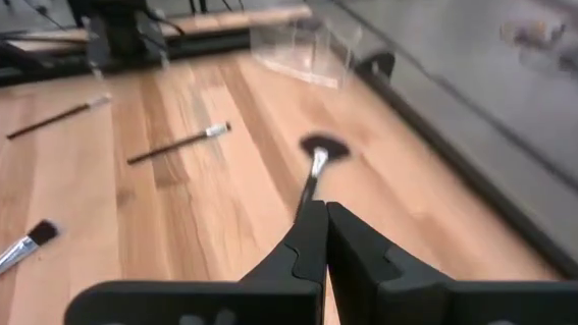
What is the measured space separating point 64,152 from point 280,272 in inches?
17.93

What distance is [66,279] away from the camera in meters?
0.31

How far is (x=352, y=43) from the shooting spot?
1.693ft

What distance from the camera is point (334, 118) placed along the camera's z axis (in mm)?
493

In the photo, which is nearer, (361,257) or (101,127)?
(361,257)

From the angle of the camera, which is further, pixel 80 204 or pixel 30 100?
pixel 30 100

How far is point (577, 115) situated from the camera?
1.96 m

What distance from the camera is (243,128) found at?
468 millimetres

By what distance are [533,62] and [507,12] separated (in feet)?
3.50

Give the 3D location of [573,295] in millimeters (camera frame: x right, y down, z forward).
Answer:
(31, 14, 35)

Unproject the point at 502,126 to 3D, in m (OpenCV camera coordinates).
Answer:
(1.204, -0.202, 1.837)

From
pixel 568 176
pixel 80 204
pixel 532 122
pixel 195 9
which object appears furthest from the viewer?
pixel 532 122

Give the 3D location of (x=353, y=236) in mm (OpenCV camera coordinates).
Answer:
(15, 18, 79)

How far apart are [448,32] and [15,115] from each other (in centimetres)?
305.1

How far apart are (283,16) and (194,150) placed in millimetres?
435

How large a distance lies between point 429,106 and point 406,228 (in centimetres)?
181.0

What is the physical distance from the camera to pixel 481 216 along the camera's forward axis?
379 millimetres

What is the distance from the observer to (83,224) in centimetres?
34.8

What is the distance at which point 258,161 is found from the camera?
0.42m

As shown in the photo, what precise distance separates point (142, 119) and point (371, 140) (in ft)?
1.07

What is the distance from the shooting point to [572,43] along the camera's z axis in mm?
2648

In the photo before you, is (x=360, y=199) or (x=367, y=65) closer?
(x=360, y=199)

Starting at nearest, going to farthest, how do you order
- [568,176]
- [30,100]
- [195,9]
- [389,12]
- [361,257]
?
[361,257] < [30,100] < [195,9] < [568,176] < [389,12]
